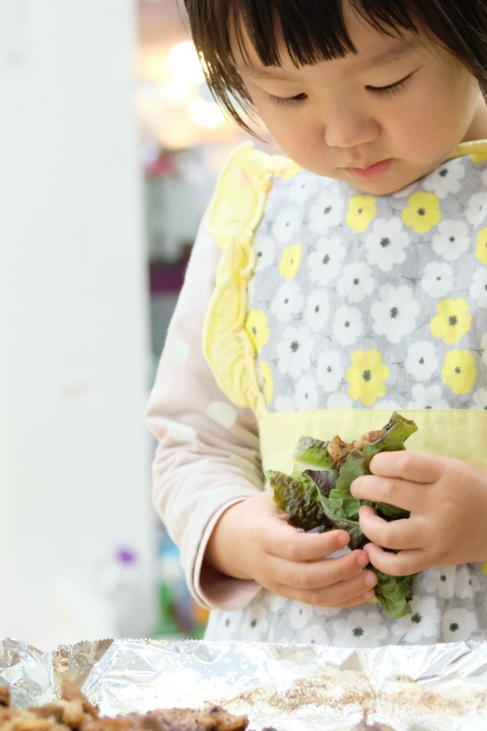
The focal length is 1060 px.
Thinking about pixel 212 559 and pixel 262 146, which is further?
pixel 262 146

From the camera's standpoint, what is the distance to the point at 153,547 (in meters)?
2.04

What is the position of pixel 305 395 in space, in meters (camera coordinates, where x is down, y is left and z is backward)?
(0.02, -0.05, -0.81)

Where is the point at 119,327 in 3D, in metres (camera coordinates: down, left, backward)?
(-0.07, 0.23, -1.96)

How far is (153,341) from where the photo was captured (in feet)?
7.55

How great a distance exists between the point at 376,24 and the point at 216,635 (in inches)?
18.6

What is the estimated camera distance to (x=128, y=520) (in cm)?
198

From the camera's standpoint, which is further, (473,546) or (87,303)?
(87,303)

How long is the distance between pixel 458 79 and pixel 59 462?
129cm

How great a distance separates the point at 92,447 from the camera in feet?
6.29

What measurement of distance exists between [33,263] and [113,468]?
0.40 metres

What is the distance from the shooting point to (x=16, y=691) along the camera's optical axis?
0.58 m

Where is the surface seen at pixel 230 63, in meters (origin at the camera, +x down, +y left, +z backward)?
(-0.21, 0.01, -0.73)

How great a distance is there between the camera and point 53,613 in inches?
72.3

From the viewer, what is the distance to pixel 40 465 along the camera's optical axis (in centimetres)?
182

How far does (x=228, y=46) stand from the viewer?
27.9 inches

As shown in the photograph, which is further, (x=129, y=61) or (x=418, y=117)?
(x=129, y=61)

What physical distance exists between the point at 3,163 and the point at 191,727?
1409 mm

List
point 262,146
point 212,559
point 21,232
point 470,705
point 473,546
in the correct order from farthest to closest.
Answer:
point 21,232 > point 262,146 > point 212,559 > point 473,546 > point 470,705

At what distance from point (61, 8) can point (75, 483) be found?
821 millimetres

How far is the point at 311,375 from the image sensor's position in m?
0.81

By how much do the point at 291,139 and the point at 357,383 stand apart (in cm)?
19

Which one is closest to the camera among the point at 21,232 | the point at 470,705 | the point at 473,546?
the point at 470,705
